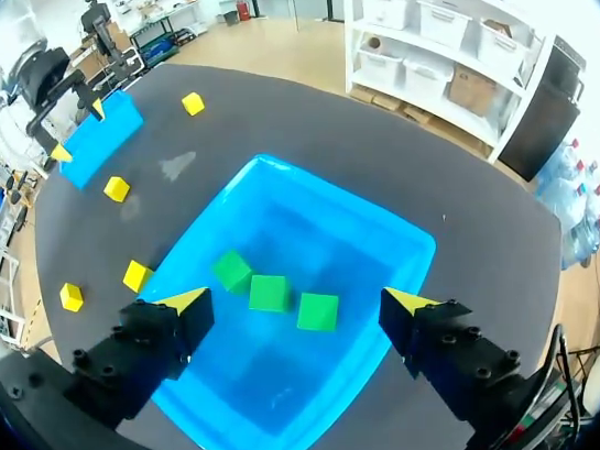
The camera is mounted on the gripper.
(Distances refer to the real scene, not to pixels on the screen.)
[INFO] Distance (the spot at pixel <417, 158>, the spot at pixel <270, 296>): 24.0 centimetres
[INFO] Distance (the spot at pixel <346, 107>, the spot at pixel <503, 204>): 27.4 centimetres
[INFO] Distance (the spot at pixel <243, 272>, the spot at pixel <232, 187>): 7.3 centimetres
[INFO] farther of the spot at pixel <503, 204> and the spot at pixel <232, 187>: the spot at pixel <503, 204>
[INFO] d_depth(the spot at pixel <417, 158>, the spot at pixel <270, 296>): 8.3 centimetres
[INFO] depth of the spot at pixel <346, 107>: 32.2 centimetres
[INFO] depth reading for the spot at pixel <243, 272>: 19.3 centimetres
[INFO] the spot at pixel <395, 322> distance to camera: 8.8 centimetres
